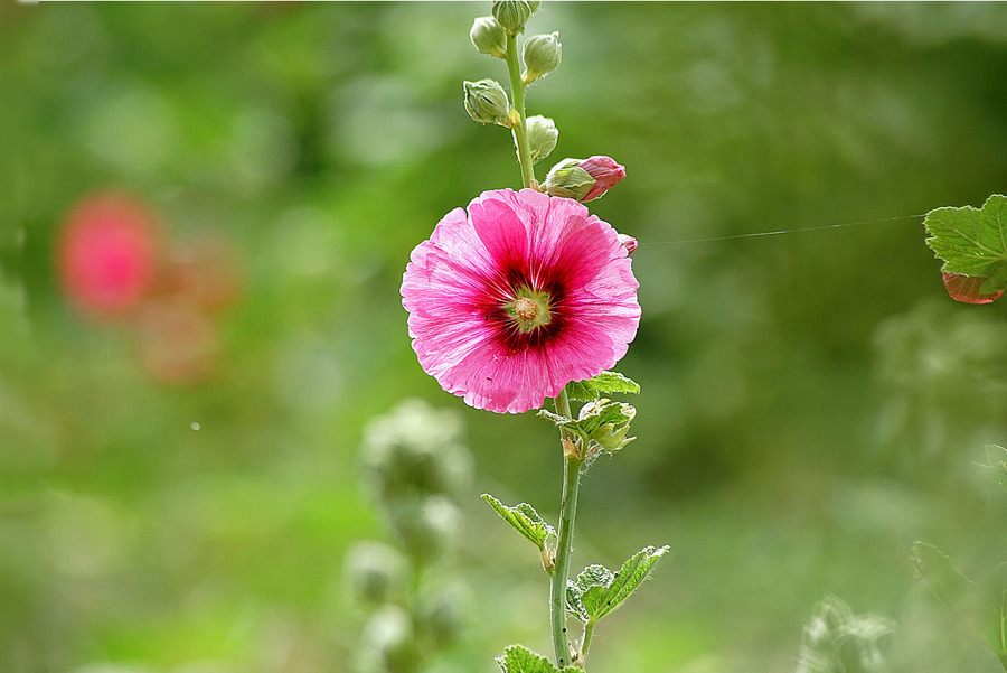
depth to the point at [453, 307] ... 23.7 inches
distance the green leaf located at [610, 585] to the point at [527, 337] ... 4.5 inches
lens-to-green leaf located at [610, 585] distance ... 21.3 inches
the point at [435, 251] / the green flower stem located at [563, 542] distance ... 5.4 inches
the green flower stem located at [563, 542] distance from viewpoint ... 20.7 inches
the point at [435, 251] depth value ... 23.4 inches
the point at [593, 278] to the point at [453, 307] dist ... 2.4 inches
